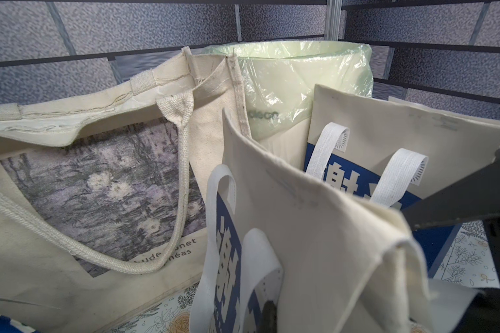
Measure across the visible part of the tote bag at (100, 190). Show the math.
Actual size ≈ 31.1 cm
Edges: (75, 97), (134, 312)
Apparent size = √((134 - 75)² + (312 - 97)²) = 223 px
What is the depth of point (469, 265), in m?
0.382
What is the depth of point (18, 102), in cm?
37.8
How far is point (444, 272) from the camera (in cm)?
37.3
